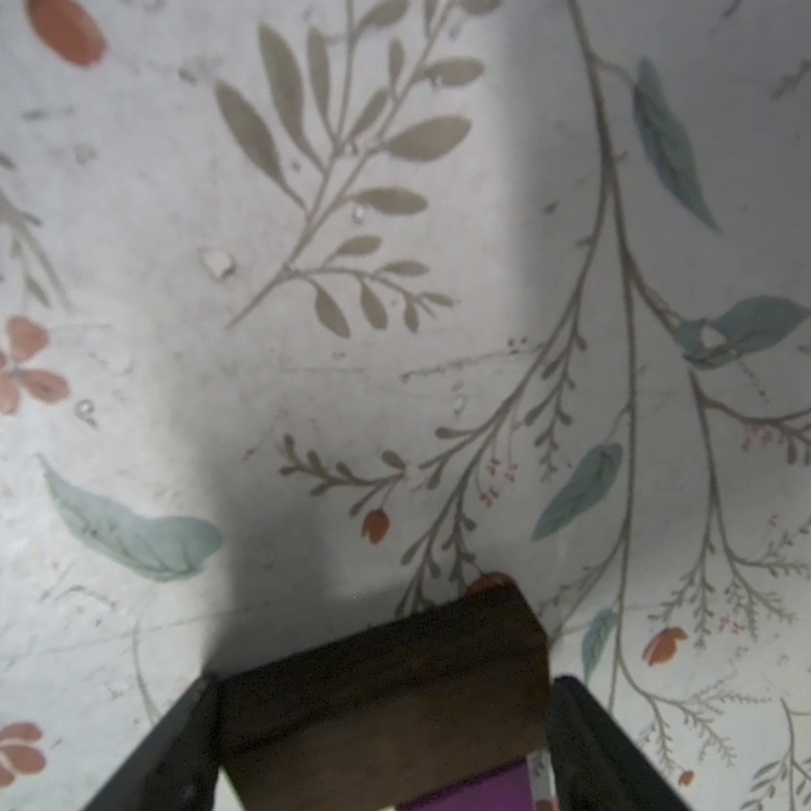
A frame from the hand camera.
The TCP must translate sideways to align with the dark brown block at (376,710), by 0.2 cm left.
